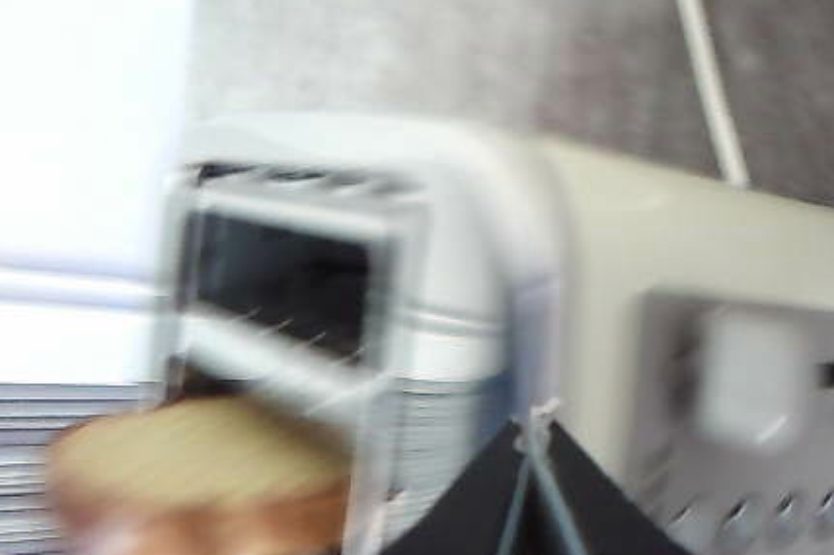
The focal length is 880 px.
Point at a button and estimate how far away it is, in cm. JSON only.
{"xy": [743, 526], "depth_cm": 23.0}
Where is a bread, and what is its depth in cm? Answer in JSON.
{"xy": [223, 481], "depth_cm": 23.2}
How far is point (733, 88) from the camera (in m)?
0.373
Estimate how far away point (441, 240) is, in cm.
20.7
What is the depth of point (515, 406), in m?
0.188
